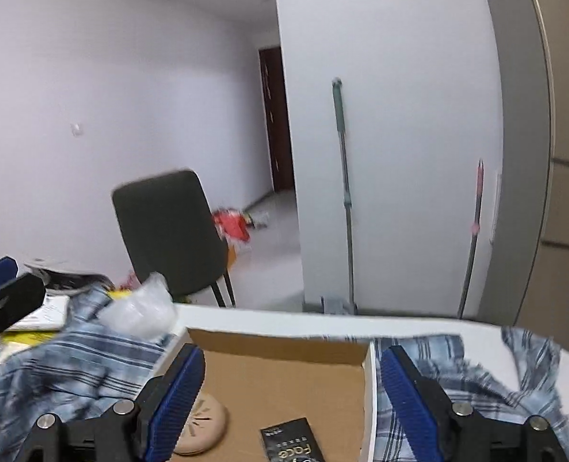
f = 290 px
Camera distance of the black packet seen at (x=294, y=454)? Answer: roughly 20 centimeters
Taking depth into account, what's the distance between pixel (x=135, y=414) and the box seen at (x=369, y=410)? Answer: roughly 24 centimeters
What's the camera depth reading for the box seen at (x=369, y=410)? Answer: roughly 23 centimeters
What depth does the camera see pixel (x=340, y=380) at? Answer: roughly 30 centimeters
i need the depth for pixel (x=135, y=414) Answer: roughly 6 centimeters
Give me the range from the camera to pixel (x=347, y=450). Answer: roughly 22 centimeters
Work out how much farther pixel (x=227, y=215) lies from the camera than pixel (x=372, y=331) does. Answer: roughly 216 centimeters
